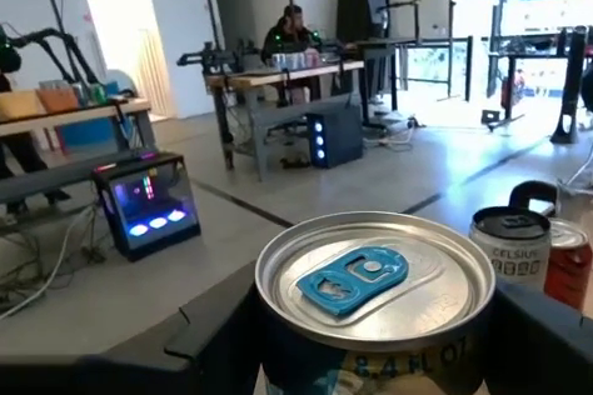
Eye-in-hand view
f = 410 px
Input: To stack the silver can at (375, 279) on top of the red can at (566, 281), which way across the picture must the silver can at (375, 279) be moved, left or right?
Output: right
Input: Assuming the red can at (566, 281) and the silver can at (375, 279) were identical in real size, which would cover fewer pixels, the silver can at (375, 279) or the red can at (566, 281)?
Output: the red can
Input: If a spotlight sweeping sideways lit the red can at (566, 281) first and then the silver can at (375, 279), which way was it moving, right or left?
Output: left
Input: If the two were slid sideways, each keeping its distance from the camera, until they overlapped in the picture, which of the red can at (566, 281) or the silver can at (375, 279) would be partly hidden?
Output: the red can
